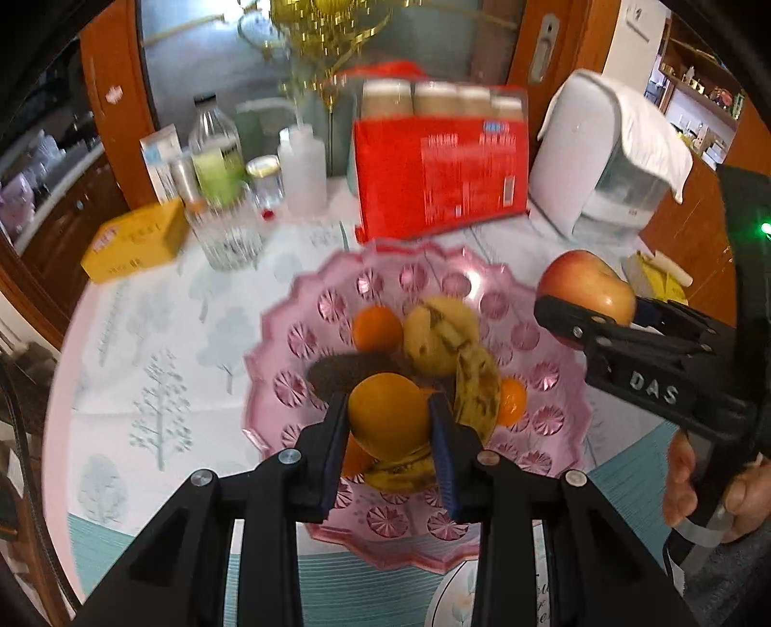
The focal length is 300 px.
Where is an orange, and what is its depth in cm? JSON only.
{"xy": [376, 329], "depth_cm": 24.0}
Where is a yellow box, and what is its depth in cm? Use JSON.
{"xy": [145, 238], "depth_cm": 29.3}
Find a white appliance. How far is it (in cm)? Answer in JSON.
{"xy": [592, 194], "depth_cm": 32.3}
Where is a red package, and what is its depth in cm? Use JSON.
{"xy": [429, 175], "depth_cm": 30.6}
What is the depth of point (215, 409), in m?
0.239
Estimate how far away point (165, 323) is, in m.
0.281
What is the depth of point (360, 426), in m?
0.104
